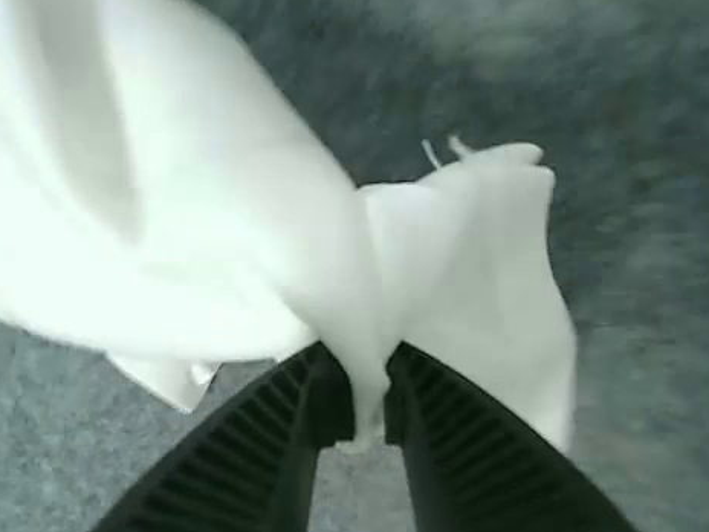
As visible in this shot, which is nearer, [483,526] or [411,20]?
[483,526]

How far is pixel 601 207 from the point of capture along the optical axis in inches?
7.94

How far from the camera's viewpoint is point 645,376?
203 mm

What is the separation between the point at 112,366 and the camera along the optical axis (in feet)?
0.77

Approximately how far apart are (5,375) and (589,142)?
20.5 cm

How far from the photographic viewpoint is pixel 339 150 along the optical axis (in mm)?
216

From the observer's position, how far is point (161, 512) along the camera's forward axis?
0.09 meters

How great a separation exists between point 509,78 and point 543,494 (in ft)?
0.47

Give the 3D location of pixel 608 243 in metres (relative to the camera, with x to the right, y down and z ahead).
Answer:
(0.076, -0.007, 0.202)

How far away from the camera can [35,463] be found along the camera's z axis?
0.24 metres

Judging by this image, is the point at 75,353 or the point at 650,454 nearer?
the point at 650,454

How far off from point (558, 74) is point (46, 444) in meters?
0.20

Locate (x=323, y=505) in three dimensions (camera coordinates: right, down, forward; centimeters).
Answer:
(-1.0, 7.6, 22.5)

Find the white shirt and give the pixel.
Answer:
[179,208]

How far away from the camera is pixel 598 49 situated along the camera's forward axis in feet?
0.65

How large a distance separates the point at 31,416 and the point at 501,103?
18.6cm

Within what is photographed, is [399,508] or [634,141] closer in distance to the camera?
[634,141]

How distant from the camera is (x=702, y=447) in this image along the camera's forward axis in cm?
20.1
